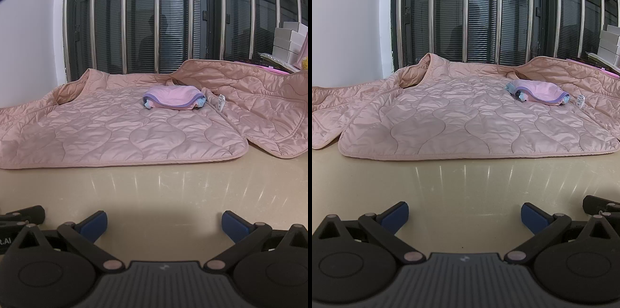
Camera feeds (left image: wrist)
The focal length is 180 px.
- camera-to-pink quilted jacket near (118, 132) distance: 0.298 meters
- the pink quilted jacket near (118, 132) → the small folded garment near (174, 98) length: 0.177 meters
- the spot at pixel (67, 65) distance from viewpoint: 0.667 meters
